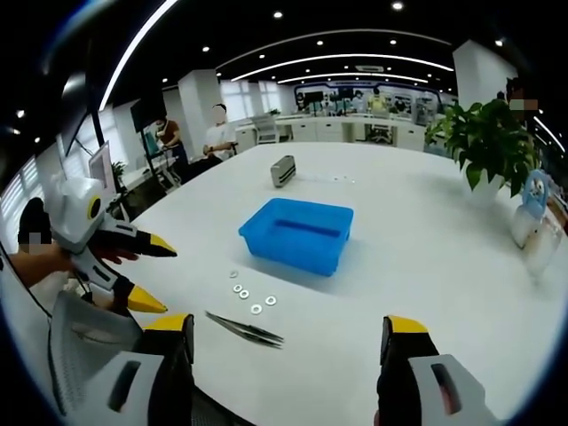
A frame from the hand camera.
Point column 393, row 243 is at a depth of 29.8 cm.
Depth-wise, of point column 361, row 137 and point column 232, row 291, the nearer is point column 232, row 291.
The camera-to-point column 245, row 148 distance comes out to 296.1 cm.
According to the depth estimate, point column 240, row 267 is 30.9 cm from the camera.
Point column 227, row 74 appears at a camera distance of 334.6 cm.
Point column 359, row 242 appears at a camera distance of 31.6 cm.
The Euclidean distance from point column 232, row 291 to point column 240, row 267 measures 5.0 cm.
